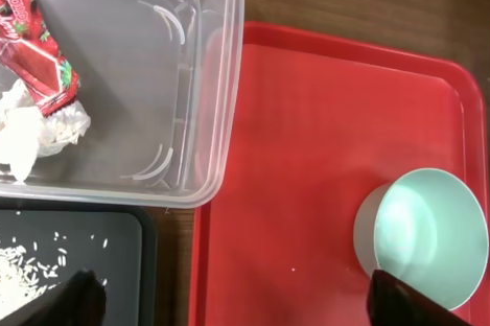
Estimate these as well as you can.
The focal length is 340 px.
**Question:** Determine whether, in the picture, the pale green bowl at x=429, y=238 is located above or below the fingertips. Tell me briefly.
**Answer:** The pale green bowl at x=429, y=238 appears above the fingertips in the picture.

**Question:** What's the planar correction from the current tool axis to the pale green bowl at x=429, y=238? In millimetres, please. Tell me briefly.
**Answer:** Move 190 mm right and 135 mm down.

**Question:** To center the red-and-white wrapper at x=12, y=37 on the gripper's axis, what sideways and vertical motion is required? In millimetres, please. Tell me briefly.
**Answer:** Translate 153 mm left and 52 mm up.

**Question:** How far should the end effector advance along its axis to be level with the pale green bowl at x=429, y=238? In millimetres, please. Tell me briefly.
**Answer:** Around 196 mm to go.

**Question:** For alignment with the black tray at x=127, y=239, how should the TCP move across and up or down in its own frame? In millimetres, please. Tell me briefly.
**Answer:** The gripper should go 82 mm left and 90 mm down.

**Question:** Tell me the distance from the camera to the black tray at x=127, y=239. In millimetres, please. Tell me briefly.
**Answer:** 258 mm or so.

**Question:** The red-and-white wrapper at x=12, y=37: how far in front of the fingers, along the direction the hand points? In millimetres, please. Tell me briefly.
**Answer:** 173 mm.

